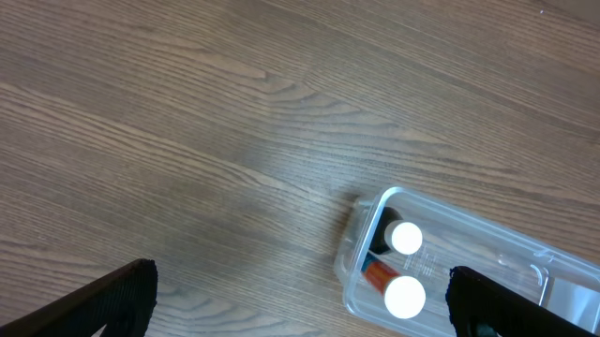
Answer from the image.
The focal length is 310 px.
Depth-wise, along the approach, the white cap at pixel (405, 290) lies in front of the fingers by 11.0 cm.
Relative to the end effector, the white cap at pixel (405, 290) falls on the right.
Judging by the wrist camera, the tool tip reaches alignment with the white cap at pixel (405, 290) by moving down.
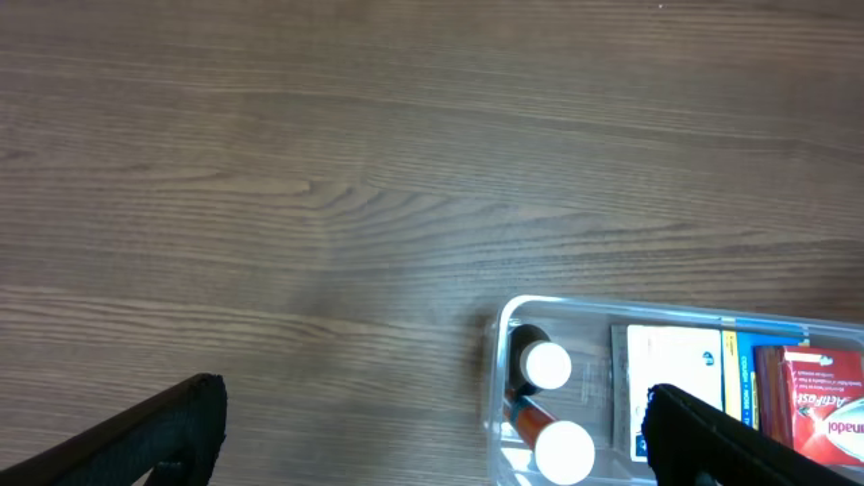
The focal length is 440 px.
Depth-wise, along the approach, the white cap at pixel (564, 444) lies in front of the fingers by 10.2 cm.
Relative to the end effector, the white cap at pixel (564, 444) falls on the right.
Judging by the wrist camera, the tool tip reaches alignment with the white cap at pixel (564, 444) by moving down.
